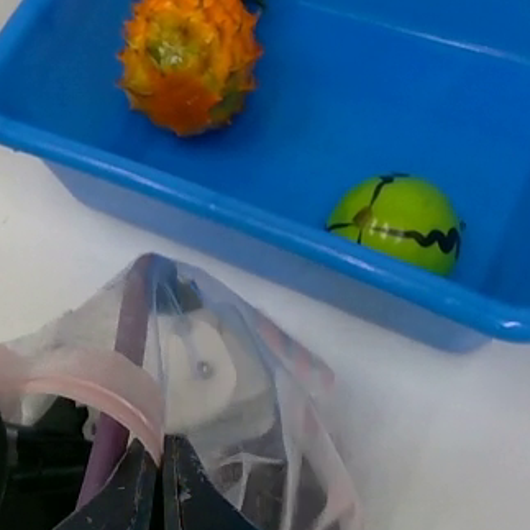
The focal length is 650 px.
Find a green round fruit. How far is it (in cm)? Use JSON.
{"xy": [401, 215], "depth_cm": 37.4}
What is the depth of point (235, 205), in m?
0.349
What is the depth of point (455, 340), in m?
0.398
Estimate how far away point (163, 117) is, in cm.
46.6
